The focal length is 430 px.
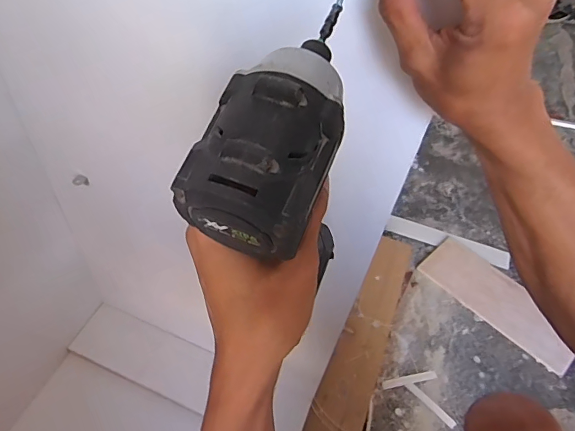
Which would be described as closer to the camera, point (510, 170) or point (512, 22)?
point (512, 22)

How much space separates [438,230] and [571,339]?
0.916m

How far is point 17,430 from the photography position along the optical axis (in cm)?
67.7

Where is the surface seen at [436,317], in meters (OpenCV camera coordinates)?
(0.366, 0.253, 1.077)

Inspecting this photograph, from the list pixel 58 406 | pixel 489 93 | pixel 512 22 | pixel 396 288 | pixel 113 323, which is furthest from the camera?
pixel 396 288

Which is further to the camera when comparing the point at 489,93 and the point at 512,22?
the point at 489,93

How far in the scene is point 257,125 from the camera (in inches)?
7.52

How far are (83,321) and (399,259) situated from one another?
74.3cm

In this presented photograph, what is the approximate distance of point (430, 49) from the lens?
26.6cm

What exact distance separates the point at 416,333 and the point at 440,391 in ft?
0.451

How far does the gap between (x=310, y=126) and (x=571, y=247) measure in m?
0.225

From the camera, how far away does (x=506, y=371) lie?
1.007 metres

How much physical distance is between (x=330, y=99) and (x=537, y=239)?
0.210 m

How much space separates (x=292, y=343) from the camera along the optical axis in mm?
238

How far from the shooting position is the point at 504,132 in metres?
0.291

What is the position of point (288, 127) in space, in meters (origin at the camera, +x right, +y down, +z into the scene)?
(0.000, -0.039, 0.192)

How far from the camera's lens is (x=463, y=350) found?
1.020 metres

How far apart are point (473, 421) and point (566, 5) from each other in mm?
2570

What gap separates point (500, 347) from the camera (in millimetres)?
1047

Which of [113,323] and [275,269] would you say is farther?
[113,323]

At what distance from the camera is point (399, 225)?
1268 millimetres

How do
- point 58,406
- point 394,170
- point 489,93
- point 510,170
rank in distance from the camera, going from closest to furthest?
1. point 489,93
2. point 510,170
3. point 394,170
4. point 58,406

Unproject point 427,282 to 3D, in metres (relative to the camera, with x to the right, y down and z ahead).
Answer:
(0.360, 0.175, 1.133)
